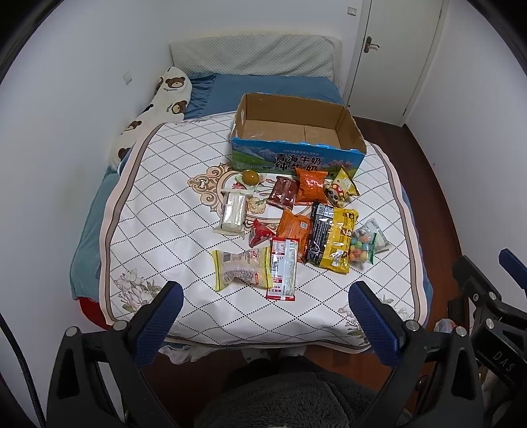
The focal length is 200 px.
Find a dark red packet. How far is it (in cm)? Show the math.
Pixel: (282, 197)
Edge pixels: (272, 188), (295, 196)
Size in pixels = sqrt((295 - 272)^2 + (196 - 188)^2) = 24 px
Real size: about 5.4 cm
Depth = focal length * real size / size in pixels = 200 * 5.4 / 24 = 45.0 cm
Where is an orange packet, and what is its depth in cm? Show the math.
Pixel: (293, 226)
Edge pixels: (276, 231), (306, 239)
Size in pixels = sqrt((306 - 276)^2 + (239 - 231)^2) = 31 px
Real size: about 6.5 cm
Depth = focal length * real size / size in pixels = 200 * 6.5 / 31 = 41.9 cm
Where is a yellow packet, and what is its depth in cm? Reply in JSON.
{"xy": [335, 260], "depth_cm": 37.9}
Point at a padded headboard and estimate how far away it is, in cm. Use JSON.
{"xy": [267, 54], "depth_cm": 128.8}
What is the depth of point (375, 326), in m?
0.080
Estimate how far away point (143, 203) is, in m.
0.416
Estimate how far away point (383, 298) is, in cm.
35.3
